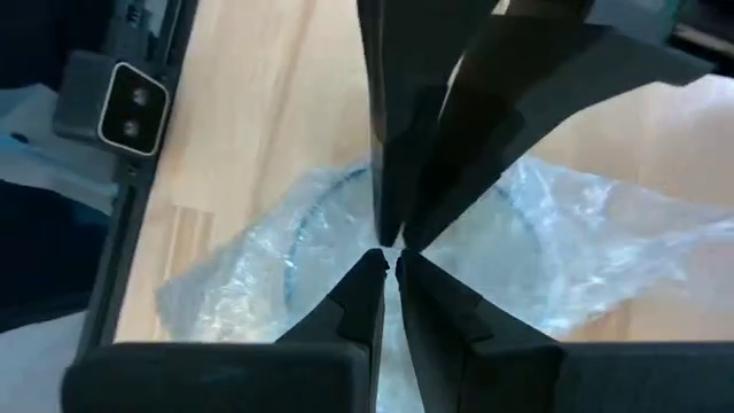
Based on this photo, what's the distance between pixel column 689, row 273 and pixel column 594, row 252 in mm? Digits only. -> 55
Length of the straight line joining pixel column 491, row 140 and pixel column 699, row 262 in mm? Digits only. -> 214
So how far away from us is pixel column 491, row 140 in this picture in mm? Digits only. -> 84
